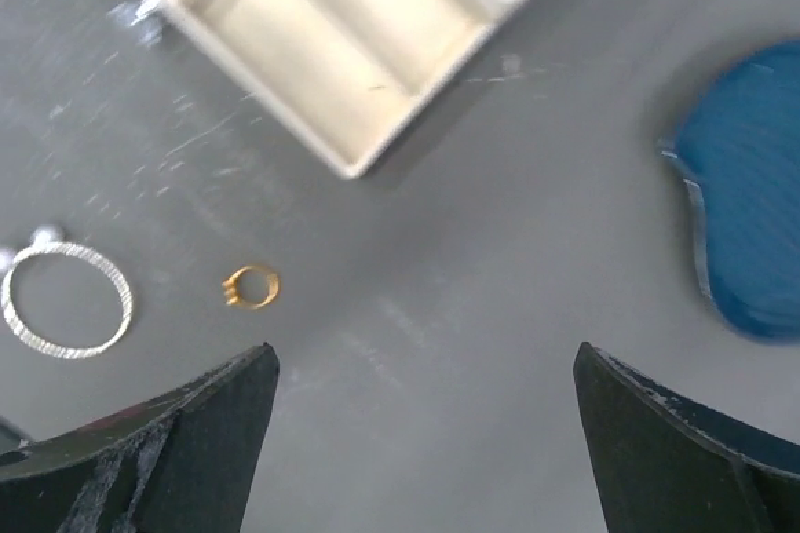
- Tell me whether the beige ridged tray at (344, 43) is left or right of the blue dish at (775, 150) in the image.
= left
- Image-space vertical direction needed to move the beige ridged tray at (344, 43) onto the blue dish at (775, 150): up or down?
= down
